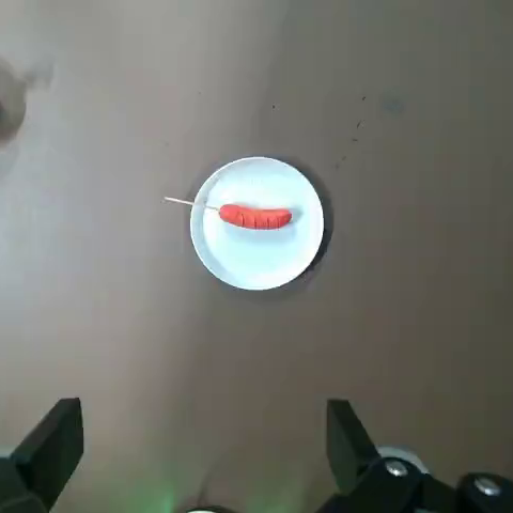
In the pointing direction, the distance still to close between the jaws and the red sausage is 16.3 in.
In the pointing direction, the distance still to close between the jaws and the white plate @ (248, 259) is 17.5 in.
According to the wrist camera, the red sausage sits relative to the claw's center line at 2.5 in up.
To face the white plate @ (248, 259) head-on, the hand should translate 1.3 in to the right and 0.1 in up.
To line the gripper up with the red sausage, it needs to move 0.9 in to the right.
